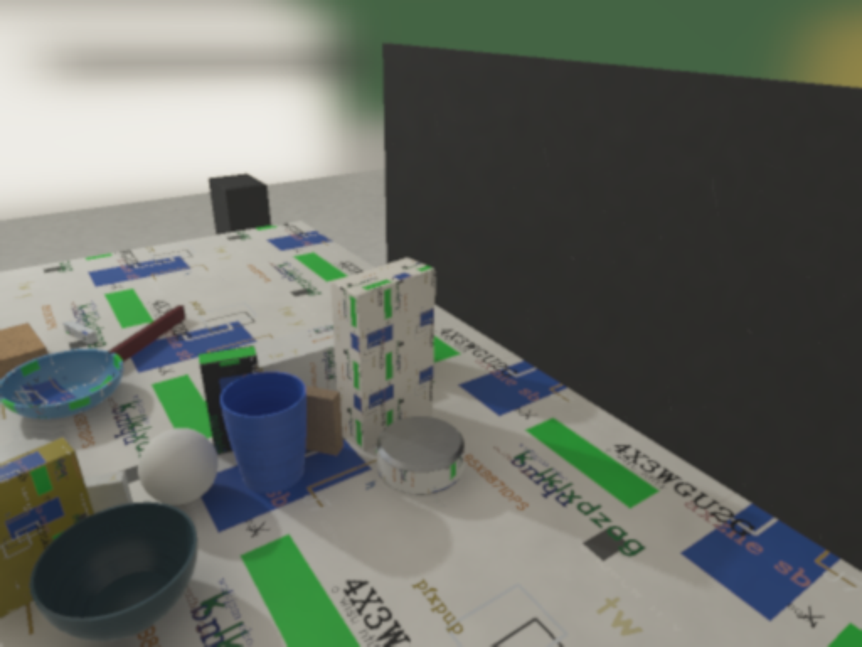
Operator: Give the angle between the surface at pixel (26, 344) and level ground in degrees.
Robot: approx. 2°
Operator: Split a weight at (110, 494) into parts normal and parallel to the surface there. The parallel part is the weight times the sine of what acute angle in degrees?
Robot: approx. 90°
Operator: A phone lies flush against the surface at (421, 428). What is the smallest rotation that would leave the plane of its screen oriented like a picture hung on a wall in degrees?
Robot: approx. 90°
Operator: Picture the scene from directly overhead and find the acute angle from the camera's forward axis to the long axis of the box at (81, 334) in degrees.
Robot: approx. 57°
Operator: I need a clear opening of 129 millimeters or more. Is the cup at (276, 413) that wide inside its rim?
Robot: no
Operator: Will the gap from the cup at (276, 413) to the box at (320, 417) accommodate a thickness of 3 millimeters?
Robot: yes
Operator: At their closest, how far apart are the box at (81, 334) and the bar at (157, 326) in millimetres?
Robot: approx. 61 millimeters
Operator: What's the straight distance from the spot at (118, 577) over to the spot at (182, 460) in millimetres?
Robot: approx. 98 millimeters
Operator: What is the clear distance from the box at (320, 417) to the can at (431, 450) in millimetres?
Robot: approx. 43 millimeters
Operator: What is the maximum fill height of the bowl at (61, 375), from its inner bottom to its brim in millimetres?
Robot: approx. 30 millimeters
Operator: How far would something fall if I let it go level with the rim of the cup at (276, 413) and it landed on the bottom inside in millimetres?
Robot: approx. 83 millimeters
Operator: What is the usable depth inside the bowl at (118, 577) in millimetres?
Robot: approx. 49 millimeters
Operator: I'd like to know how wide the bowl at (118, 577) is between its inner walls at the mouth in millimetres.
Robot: approx. 104 millimeters
